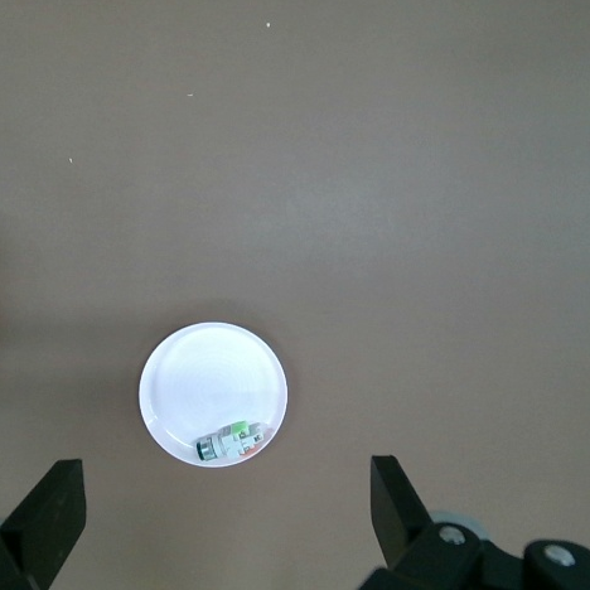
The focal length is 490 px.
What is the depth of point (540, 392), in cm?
64.2
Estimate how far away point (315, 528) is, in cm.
64.5
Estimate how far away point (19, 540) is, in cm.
11.3
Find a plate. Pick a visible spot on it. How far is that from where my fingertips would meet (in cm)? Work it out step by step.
Where the fingertips would meet: at (227, 467), depth ~ 16.4 cm
Plate: at (213, 376), depth ~ 62.1 cm
Forward = object depth - fingertip depth = 62.1 - 16.4 = 45.7 cm
Right of the fingertips ~ -4.8 cm
Down from the fingertips ~ 5.1 cm
Distance = sqrt(forward**2 + right**2 + down**2) = sqrt(45.7**2 + (-4.8)**2 + 5.1**2) = 46.2 cm
